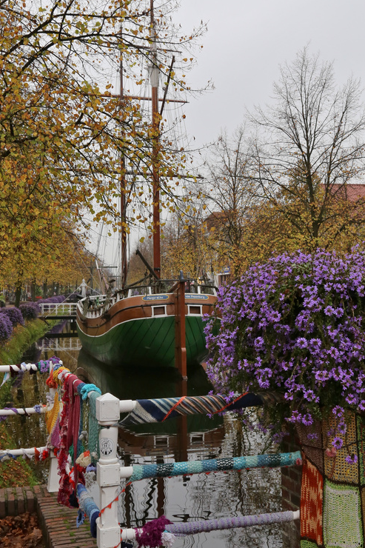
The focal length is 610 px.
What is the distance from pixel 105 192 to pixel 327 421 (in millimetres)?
6442

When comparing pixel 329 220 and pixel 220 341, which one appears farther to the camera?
pixel 329 220

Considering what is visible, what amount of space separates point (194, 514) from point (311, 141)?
18.0m

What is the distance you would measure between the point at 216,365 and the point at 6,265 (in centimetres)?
1579

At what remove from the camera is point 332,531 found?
3058 millimetres

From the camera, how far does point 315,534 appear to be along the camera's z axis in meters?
3.13

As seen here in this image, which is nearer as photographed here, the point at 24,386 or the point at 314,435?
the point at 314,435

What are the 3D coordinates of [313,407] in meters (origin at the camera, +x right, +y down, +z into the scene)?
(0.64, 0.65, 2.94)

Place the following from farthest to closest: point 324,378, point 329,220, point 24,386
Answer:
point 329,220 → point 24,386 → point 324,378

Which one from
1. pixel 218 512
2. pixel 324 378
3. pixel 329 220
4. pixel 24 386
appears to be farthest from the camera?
pixel 329 220

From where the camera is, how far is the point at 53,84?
8573 mm

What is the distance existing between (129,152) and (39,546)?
18.8 ft

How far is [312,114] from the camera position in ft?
74.2

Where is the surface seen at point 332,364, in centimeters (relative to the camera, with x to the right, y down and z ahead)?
(72, 44, 293)

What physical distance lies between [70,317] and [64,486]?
40705 mm

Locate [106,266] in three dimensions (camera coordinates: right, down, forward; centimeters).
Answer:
(-497, -47, 4032)

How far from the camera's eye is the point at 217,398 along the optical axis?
11.0 ft

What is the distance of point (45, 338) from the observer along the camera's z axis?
3610 cm

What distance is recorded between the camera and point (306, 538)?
10.5 feet

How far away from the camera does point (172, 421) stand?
12836 millimetres

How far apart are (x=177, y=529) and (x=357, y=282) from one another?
1.57 meters

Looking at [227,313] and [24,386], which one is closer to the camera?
[227,313]

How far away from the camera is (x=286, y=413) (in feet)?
10.8
